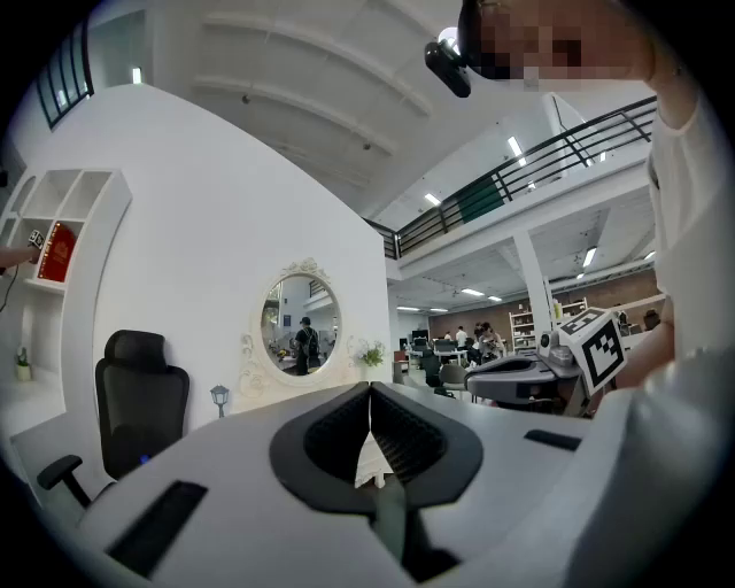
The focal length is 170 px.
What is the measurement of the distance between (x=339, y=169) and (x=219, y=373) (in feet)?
17.183

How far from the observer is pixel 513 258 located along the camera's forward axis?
3.003m

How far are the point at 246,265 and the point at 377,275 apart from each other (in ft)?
3.057

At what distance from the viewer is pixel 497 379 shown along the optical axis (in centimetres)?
16.0

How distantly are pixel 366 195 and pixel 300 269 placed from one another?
187.47 inches

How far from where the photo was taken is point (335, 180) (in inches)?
177.34

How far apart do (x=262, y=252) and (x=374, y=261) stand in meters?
0.851

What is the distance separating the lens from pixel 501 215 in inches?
81.83

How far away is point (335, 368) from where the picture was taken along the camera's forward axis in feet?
3.137

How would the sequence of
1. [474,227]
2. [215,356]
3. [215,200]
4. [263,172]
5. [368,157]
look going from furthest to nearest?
[368,157] → [474,227] → [263,172] → [215,200] → [215,356]

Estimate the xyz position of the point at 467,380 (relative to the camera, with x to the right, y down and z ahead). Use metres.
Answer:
(0.127, 0.109, 0.186)

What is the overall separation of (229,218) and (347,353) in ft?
3.530

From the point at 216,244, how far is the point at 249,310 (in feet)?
1.381

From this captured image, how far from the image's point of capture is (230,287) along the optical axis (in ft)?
2.420

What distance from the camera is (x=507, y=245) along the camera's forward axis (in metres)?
2.197

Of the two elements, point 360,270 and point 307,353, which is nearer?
point 307,353

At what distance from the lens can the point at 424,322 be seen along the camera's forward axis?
20.328ft

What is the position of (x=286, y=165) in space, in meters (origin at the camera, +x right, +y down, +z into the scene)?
(-0.645, -1.030, 1.136)

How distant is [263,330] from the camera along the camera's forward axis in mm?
802

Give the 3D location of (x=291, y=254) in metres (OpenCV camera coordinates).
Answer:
(-0.450, -0.234, 0.971)

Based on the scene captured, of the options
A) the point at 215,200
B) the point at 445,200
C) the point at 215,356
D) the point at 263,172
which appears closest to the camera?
the point at 215,356

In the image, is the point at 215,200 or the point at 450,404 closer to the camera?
the point at 450,404

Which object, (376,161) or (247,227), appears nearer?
(247,227)
